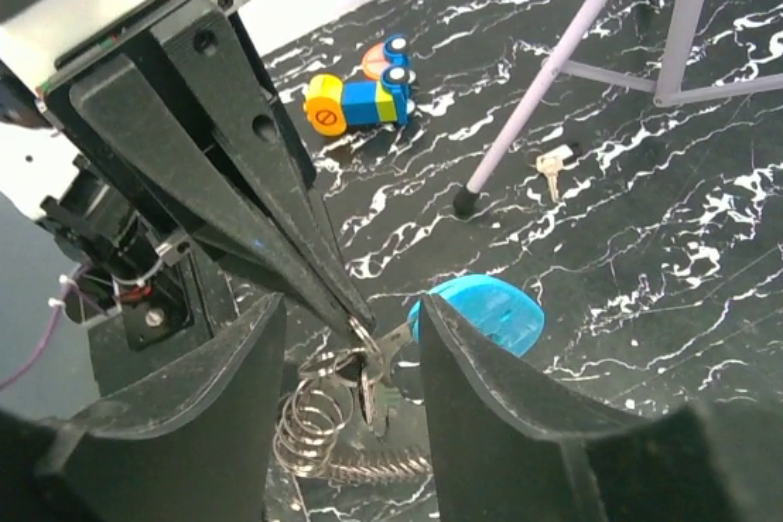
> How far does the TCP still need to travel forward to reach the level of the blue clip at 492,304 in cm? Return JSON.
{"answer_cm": 4.3}
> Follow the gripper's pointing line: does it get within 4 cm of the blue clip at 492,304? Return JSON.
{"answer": false}
